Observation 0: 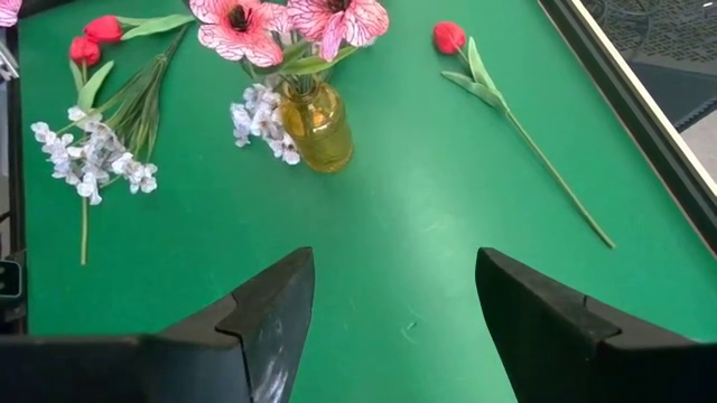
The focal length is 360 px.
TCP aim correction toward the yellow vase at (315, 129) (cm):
5.7 to the left and 0.2 up
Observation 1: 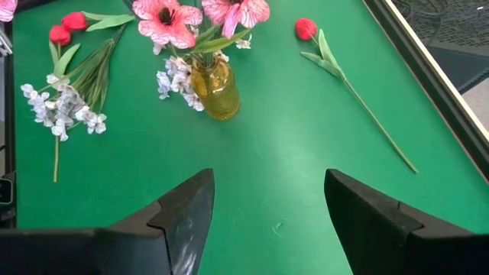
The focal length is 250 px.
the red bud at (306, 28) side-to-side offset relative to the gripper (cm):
9.7 to the right
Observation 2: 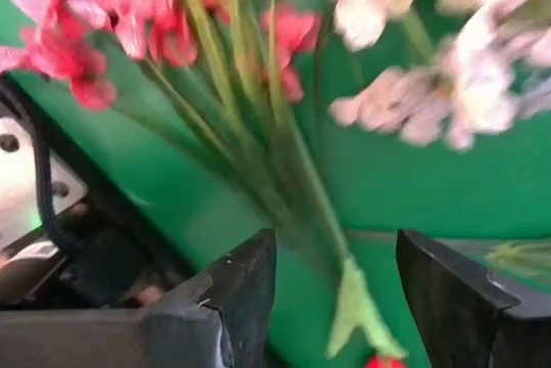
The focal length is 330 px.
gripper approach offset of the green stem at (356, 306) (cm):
9.0
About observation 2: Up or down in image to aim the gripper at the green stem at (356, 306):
down
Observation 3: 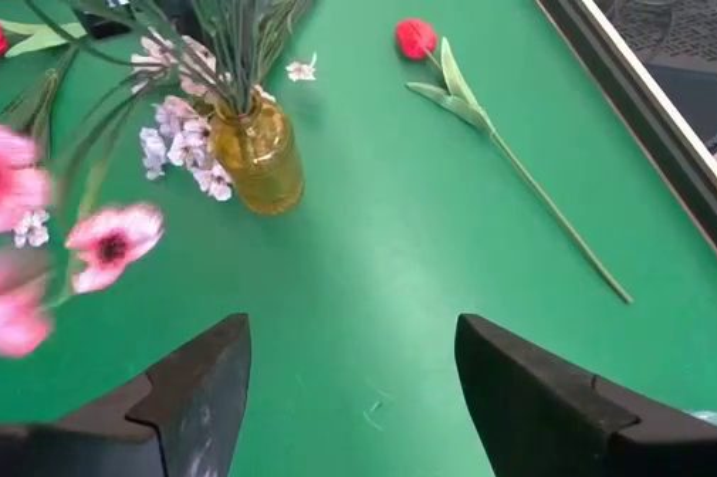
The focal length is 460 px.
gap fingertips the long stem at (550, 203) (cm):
35.9
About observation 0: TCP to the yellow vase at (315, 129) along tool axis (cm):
25.4
